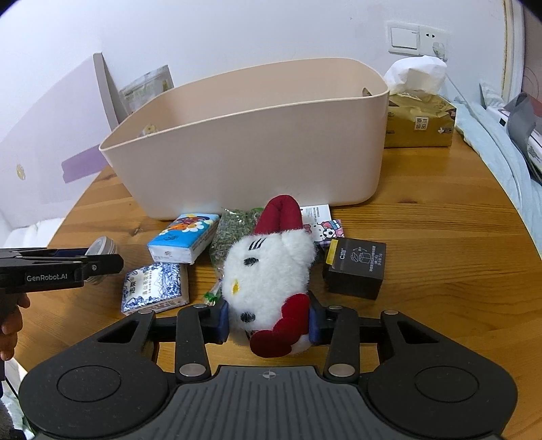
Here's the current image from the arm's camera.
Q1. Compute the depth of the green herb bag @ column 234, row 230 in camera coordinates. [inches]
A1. 8.3 in

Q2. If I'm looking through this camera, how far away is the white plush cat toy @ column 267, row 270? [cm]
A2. 11.7 cm

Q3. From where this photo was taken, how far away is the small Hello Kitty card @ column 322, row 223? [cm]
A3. 20.9 cm

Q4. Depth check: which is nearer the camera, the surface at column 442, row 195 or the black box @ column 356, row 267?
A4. the black box @ column 356, row 267

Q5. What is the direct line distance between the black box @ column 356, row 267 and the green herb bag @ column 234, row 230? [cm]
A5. 10.3 cm

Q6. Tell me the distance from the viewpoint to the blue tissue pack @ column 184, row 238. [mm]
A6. 205 mm

